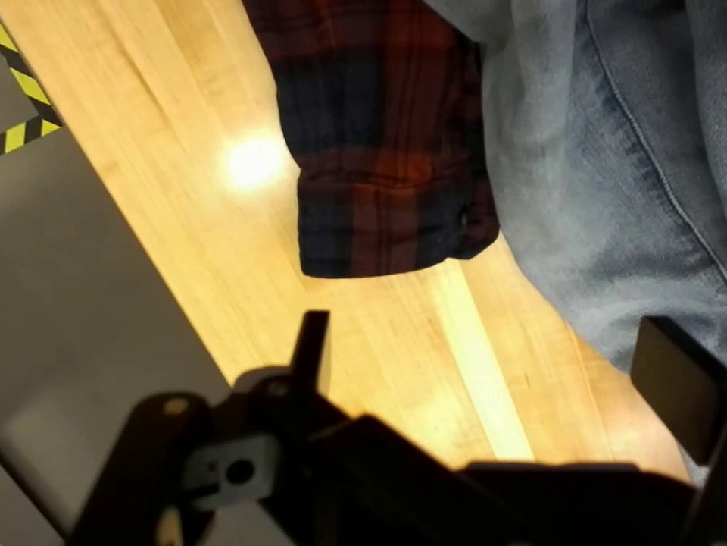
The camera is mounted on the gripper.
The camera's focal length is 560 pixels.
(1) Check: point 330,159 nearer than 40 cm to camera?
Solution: Yes.
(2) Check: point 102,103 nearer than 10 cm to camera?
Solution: No.
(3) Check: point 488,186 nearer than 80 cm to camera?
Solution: Yes.
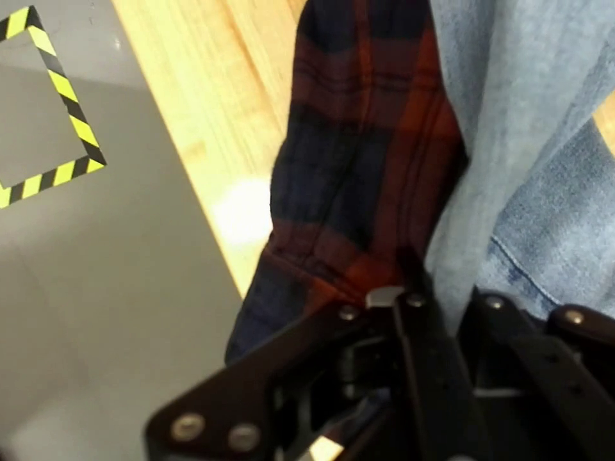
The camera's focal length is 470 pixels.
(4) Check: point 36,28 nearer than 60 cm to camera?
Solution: No.
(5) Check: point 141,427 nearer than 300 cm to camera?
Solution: Yes.
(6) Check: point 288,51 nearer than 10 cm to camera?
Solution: No.
